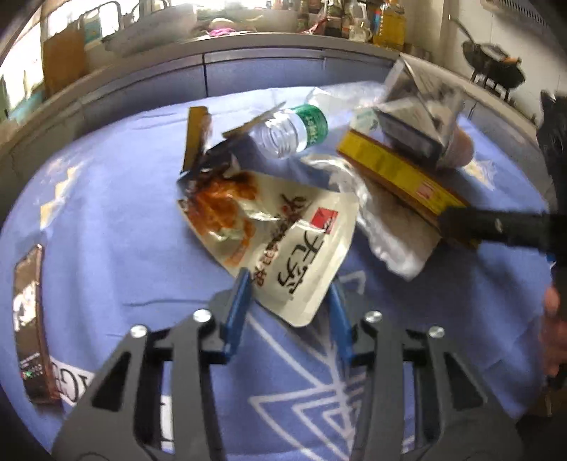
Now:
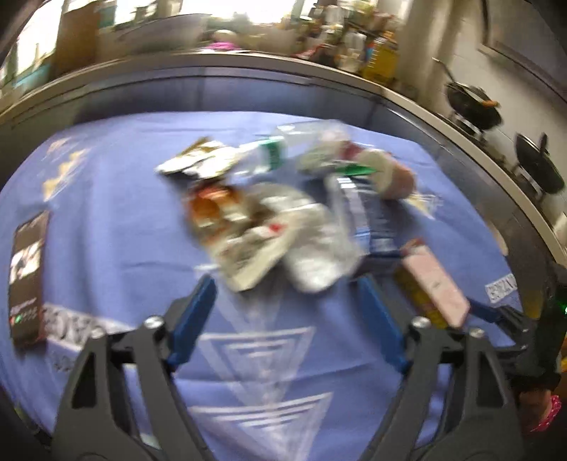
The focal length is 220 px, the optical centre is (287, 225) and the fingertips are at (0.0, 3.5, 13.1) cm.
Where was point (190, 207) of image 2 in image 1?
[197, 216]
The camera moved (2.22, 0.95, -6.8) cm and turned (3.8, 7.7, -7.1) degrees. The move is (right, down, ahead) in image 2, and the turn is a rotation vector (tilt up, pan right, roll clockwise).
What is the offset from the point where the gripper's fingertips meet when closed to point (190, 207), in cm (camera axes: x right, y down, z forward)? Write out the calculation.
In image 1: (197, 216)
Lens distortion: too large to triangulate
Depth by eye ~ 20.8 cm
Right of the camera ~ -9.8 cm
Down from the camera ~ -1.8 cm
From the fingertips = (right, down, depth) - fingertips = (-9.8, -1.8, 20.8) - (0.0, 3.5, 13.1) = (-9.8, -5.3, 7.7) cm
Between the fingers? no
